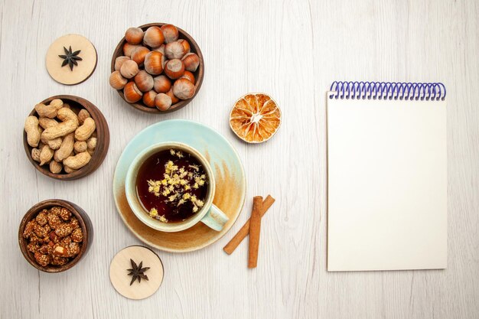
How distant is the cup of tea located at x=173, y=188 from the point at x=347, y=88 in millimeters? Digits only.
=> 236
Which is nearest the camera out of the cinnamon stick located at x=255, y=231 and the white teacup?
=> white teacup
From the cinnamon stick located at x=255, y=231, how far is the point at x=444, y=242 in millimeters? Digits only.
=> 232
Give me the range from the camera to the cup of tea. Measure in millimeters. Digits only.
=> 489
From where this photo was taken, how far away is the spiral notebook in millimeters? Digits only.
=> 547
Please report the distance between the lens and the tea saucer. Measure in millimeters. Digits only.
=> 509
How far from the camera would you say the point at x=347, y=88 is in millimeters? Digits only.
=> 542
Guess how far the point at x=105, y=198 is from the lens. Measure in millimeters. Digits only.
=> 534
